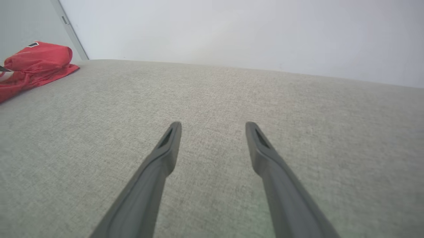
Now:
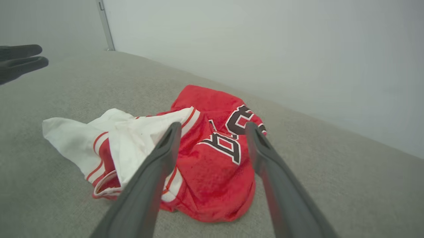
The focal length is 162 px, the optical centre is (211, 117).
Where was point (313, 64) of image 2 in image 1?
[304, 28]
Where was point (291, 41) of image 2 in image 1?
[269, 8]
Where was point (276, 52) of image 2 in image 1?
[256, 27]
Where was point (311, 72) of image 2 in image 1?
[304, 38]
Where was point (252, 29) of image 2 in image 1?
[222, 8]
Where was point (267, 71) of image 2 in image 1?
[252, 53]
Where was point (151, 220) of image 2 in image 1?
on the gripper
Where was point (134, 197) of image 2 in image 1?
on the gripper
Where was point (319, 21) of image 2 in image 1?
out of view
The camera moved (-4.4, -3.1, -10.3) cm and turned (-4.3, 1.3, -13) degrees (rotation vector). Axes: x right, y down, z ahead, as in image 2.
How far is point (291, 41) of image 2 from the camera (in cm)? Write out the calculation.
Same point in image 1: (269, 8)
Lens distortion: small
With the camera's turn undone = (269, 8) rotated by (4.3, -1.3, 13) degrees = (293, 7)
Parallax in y = 7 - 41 = -34 px
Pixels from centre = 7 - 117 = -110 px
Depth = (focal length × move down - pixels from centre × move ahead) / parallax = (162 × (-3.1) - (-110) × (-10.3)) / (-34) = (-502.2 - 1133) / (-34) = -1635.2 / (-34) = 48.1 cm
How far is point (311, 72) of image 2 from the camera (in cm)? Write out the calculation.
Same point in image 1: (304, 38)
Lens distortion: small
With the camera's turn undone = (304, 38) rotated by (4.3, -1.3, 13) degrees = (319, 47)
Parallax in y = 47 - 72 = -25 px
Pixels from centre = 47 - 117 = -70 px
Depth = (focal length × move down - pixels from centre × move ahead) / parallax = (162 × (-3.1) - (-70) × (-10.3)) / (-25) = (-502.2 - 721) / (-25) = -1223.2 / (-25) = 48.9 cm
